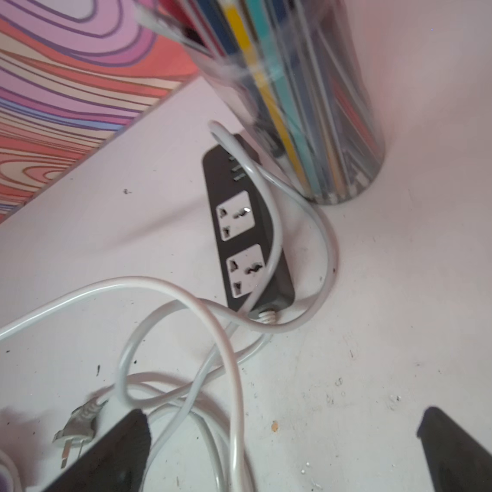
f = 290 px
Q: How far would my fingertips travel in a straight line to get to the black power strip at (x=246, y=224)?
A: 7.2 inches
